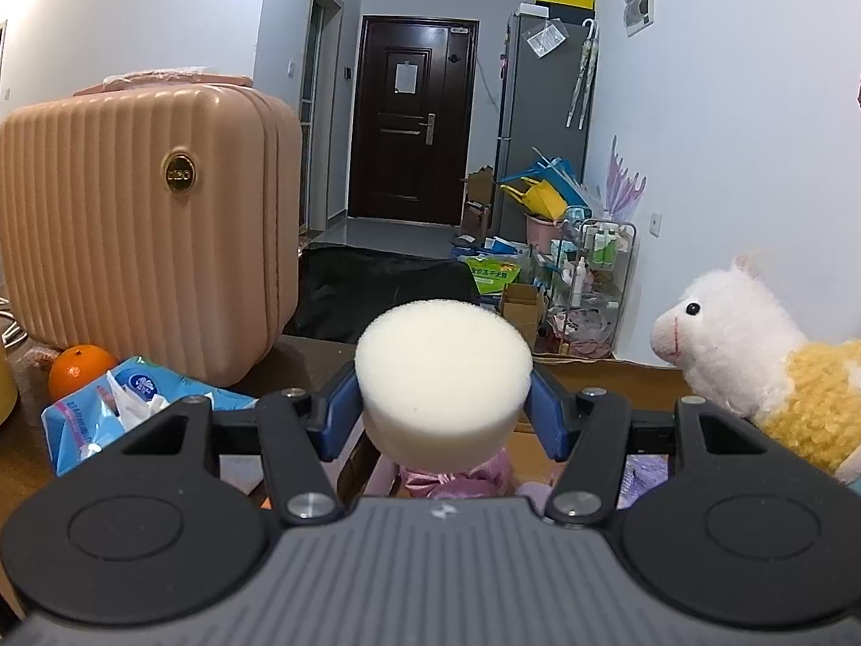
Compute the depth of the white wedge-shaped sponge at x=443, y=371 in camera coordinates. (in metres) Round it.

0.12 m from the camera.

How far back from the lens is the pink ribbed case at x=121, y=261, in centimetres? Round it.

It's 28 cm away.

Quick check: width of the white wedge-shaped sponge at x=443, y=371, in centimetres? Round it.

Probably around 5 cm.

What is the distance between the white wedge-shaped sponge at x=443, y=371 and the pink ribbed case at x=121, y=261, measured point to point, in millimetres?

I'd say 295 mm.

